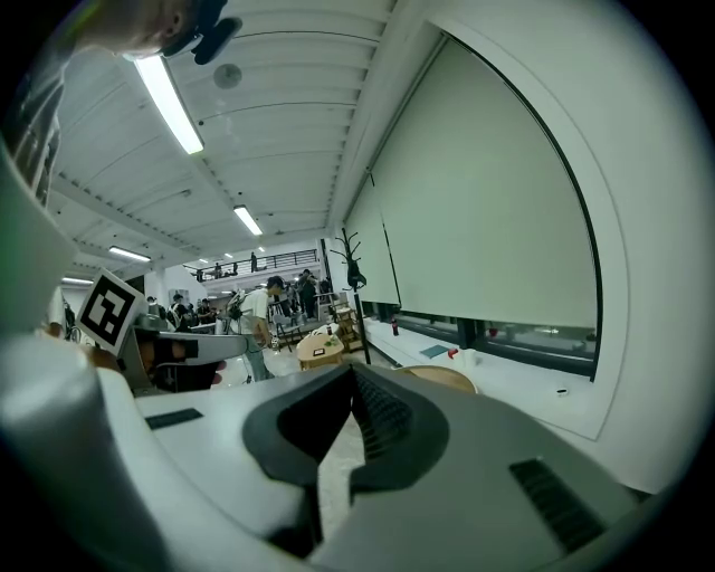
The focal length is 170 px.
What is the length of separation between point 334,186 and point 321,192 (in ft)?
1.019

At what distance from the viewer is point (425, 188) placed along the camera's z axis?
121.7 centimetres

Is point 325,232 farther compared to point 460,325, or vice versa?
point 325,232

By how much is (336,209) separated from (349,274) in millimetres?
1913

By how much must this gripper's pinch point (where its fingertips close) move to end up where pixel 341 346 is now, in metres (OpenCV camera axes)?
(-0.177, 0.629, 1.616)

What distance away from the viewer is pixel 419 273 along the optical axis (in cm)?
152.9

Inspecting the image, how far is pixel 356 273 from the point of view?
73.31 inches

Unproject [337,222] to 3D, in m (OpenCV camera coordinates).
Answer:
(-0.478, -1.368, 3.765)

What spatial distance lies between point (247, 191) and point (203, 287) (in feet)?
12.804

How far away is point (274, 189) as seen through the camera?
242.9 cm

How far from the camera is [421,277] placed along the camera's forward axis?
4.931 feet

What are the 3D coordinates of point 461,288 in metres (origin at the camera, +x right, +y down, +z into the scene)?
(0.720, 0.045, 1.080)

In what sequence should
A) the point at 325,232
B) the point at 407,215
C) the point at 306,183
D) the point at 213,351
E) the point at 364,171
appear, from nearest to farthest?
the point at 213,351 < the point at 407,215 < the point at 364,171 < the point at 306,183 < the point at 325,232

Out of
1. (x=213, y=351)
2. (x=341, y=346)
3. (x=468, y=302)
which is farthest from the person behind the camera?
(x=341, y=346)

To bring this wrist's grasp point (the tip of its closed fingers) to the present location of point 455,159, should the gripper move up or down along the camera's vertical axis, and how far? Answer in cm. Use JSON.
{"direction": "up", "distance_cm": 85.9}

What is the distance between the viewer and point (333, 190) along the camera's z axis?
2.857m

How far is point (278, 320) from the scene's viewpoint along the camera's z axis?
3.341 metres

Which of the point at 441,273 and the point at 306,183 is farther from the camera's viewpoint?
the point at 306,183

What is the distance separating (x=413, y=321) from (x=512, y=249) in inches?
63.53

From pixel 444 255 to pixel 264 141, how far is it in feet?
7.519

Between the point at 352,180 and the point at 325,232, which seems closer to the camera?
the point at 352,180

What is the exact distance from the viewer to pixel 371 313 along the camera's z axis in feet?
11.592

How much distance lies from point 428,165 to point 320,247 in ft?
12.763

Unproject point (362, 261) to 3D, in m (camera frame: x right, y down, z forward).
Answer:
(0.068, -0.367, 3.038)

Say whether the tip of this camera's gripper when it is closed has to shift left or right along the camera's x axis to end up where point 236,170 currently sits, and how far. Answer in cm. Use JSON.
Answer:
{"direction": "left", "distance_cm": 164.5}

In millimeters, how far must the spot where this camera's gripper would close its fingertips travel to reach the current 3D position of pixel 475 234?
1130

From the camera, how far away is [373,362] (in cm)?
218.8
